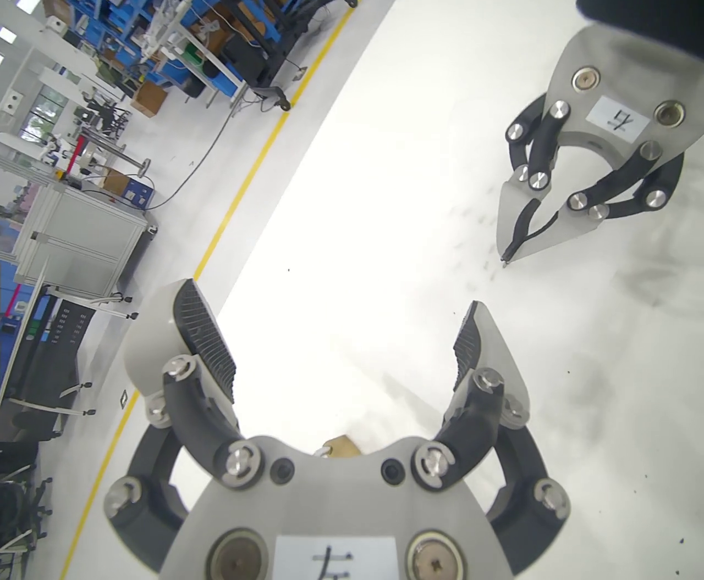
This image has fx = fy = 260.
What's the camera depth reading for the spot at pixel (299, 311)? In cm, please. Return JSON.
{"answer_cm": 33.4}
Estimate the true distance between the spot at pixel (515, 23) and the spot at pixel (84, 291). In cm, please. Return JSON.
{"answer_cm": 345.4}
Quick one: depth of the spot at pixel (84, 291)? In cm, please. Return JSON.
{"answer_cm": 240.5}
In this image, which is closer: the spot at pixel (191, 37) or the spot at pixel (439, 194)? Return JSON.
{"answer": "spot at pixel (439, 194)"}
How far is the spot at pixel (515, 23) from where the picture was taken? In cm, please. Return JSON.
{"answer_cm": 28.4}
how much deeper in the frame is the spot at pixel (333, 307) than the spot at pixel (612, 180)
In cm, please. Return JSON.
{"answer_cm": 18.6}
